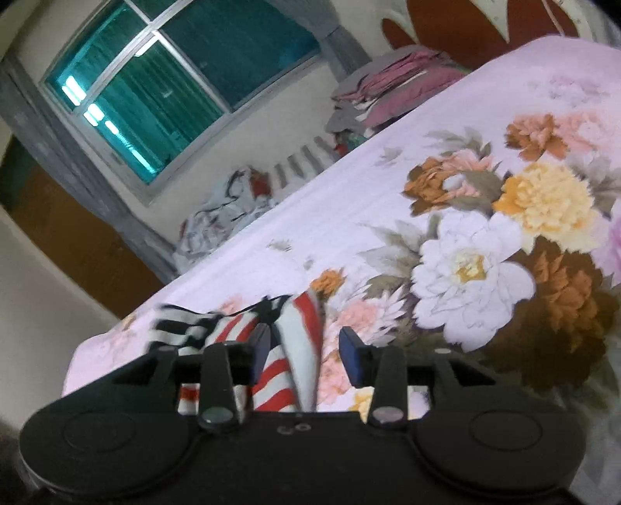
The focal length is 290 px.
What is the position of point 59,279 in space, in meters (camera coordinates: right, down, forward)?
(-2.296, 0.142, 2.004)

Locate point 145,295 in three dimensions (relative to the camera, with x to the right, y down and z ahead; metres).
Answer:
(-1.360, 0.267, 2.224)

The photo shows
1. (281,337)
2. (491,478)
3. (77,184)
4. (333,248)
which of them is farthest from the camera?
(77,184)

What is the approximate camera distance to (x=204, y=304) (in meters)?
0.490

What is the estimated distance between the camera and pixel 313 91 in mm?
1595

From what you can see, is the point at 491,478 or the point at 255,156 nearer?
the point at 491,478

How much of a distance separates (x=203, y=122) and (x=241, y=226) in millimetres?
974

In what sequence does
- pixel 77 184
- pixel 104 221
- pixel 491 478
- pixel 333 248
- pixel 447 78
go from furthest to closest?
pixel 104 221 > pixel 77 184 > pixel 447 78 > pixel 333 248 > pixel 491 478

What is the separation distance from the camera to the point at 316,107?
1.644 m

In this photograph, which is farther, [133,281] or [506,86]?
[133,281]

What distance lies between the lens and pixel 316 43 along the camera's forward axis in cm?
145.9

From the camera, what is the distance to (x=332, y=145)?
1.456 m

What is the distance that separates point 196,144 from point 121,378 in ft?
6.419

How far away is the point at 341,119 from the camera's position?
3.660ft

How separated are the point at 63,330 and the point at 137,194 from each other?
4.660ft

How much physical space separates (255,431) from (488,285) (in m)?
0.226

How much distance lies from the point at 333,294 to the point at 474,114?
0.358 metres

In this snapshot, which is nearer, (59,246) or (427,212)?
(427,212)

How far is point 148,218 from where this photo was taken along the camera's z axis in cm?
190.3

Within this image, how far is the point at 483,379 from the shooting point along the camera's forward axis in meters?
0.067

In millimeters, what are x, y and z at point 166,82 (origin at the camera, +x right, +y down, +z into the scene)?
(-902, -1193, 1475)

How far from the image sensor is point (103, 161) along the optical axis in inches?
63.80

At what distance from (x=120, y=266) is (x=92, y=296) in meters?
0.572
